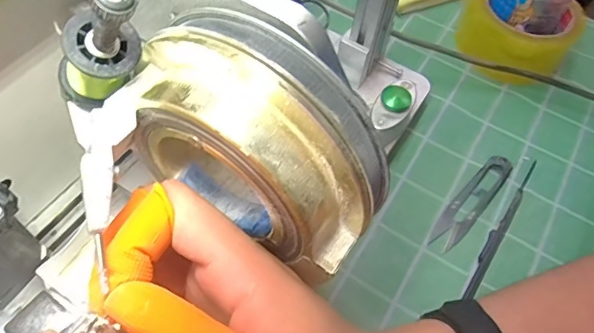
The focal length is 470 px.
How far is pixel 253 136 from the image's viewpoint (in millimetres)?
159

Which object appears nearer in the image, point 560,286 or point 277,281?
point 277,281

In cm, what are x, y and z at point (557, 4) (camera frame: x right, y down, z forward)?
(22.0, -13.6, 39.7)

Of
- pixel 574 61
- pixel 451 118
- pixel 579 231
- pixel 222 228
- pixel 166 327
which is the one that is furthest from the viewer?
pixel 574 61

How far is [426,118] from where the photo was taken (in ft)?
1.364

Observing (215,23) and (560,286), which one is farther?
(560,286)

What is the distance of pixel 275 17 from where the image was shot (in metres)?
0.167

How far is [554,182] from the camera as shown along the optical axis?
38.6 cm

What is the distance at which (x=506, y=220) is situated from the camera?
1.160 ft

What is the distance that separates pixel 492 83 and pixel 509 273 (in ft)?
0.606

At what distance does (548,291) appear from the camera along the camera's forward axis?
26.0 centimetres

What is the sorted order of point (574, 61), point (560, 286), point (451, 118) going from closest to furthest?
1. point (560, 286)
2. point (451, 118)
3. point (574, 61)

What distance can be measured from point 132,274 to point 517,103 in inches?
14.84

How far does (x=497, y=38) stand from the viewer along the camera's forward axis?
1.378 ft

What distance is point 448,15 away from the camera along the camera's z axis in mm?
479

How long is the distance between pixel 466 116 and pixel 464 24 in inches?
3.47

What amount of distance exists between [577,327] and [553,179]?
0.563 ft

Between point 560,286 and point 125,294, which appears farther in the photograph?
point 560,286

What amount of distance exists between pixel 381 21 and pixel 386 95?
56mm

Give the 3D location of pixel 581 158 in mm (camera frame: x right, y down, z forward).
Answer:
(242, -6, 401)

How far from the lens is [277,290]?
17.6 centimetres

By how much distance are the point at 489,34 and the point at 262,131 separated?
1.100 ft

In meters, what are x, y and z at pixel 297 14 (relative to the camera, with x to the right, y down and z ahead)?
(0.000, -0.054, 0.168)
